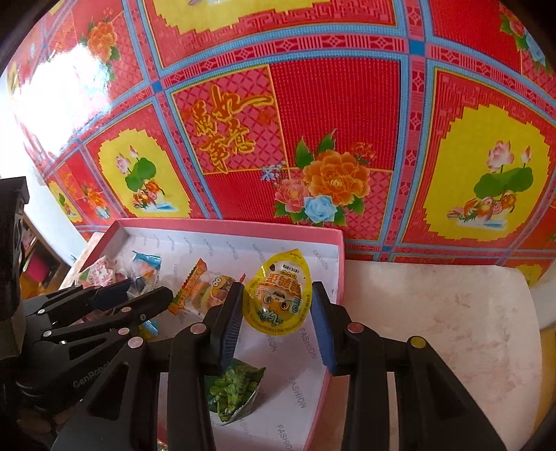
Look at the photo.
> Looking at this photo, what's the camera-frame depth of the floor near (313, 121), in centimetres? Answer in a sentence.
The floor near (313, 121) appears at a camera distance of 10.2 centimetres.
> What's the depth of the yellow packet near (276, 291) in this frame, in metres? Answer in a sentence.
From the lens, the yellow packet near (276, 291) is about 0.109 metres away.
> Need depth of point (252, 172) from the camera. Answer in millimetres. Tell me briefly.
The range from the camera to point (252, 172) is 138 millimetres.
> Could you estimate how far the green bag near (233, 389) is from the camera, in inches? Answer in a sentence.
The estimated depth of the green bag near (233, 389) from the camera is 3.6 inches.
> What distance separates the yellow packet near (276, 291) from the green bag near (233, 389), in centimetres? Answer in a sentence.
The straight-line distance between the yellow packet near (276, 291) and the green bag near (233, 389) is 6.1 centimetres.
